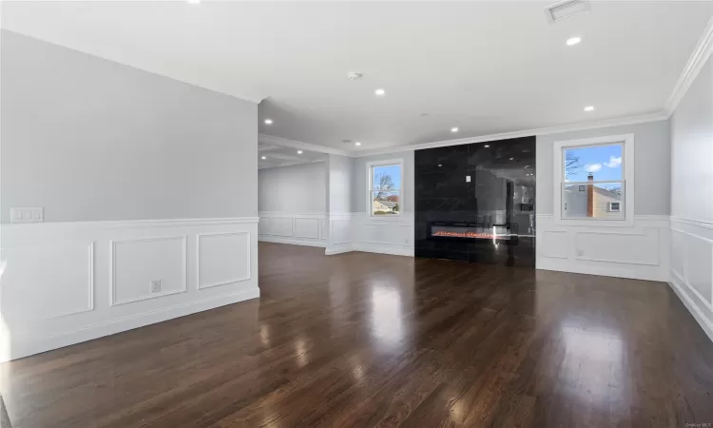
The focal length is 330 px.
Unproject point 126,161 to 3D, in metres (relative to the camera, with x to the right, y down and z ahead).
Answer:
(-2.10, -0.48, 3.04)

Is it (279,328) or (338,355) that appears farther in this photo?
(279,328)

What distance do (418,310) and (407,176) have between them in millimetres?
4571

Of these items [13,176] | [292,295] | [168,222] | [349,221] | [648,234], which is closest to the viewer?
[13,176]

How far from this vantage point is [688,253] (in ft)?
11.9

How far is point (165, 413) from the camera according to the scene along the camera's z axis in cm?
179

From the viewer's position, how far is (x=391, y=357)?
2.44m

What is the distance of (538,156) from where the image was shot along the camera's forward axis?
5949 millimetres

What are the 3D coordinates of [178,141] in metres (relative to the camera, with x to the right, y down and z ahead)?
(-1.81, -0.74, 3.38)

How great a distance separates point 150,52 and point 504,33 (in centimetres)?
298

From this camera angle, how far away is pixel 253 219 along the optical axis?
409 cm

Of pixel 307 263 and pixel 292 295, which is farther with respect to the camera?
pixel 307 263

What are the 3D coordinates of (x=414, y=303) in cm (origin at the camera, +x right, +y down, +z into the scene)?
(66, 103, 380)

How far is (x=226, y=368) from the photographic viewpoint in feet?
7.49

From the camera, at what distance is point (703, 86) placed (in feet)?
9.80

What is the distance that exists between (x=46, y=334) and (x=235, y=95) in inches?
111

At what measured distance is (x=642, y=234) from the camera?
5.05 meters

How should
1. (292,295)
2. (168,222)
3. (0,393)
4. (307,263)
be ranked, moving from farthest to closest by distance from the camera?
(307,263) > (292,295) > (168,222) > (0,393)

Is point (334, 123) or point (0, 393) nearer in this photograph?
point (0, 393)

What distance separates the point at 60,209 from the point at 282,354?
84.1 inches

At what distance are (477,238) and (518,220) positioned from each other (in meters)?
0.84

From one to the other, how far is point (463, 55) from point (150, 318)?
150 inches

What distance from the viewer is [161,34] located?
262cm
